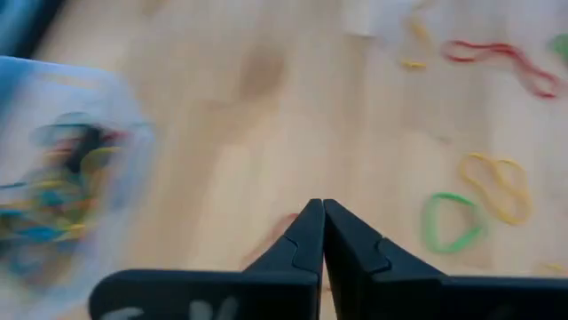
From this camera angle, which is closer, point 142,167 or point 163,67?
point 142,167

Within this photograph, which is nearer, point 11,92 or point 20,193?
point 20,193

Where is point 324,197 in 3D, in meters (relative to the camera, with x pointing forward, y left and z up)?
(0.283, -0.037, -0.034)

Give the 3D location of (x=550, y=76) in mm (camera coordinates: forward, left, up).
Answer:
(333, -309, 101)

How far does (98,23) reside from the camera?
0.343m

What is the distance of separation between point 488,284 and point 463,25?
42.1cm

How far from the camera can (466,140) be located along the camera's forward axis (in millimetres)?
306

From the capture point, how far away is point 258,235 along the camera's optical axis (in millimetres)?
271

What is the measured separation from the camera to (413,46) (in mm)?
343

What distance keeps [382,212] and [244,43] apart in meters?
0.245

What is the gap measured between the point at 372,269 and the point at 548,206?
1.099ft

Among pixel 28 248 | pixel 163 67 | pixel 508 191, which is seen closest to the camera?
pixel 28 248

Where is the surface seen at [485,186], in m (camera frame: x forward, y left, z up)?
(0.290, -0.203, -0.023)

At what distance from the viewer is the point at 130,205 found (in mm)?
276

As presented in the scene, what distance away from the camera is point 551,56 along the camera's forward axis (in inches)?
13.48

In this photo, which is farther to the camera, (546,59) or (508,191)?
(546,59)

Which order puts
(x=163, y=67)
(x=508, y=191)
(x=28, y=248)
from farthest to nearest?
(x=163, y=67)
(x=508, y=191)
(x=28, y=248)

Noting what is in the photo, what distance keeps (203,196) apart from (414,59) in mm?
284

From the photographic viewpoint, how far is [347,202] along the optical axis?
282 millimetres

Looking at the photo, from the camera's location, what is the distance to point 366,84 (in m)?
0.325

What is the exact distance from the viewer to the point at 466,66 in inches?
13.21

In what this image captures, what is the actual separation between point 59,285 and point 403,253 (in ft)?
1.008

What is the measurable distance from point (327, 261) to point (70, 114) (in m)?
0.332
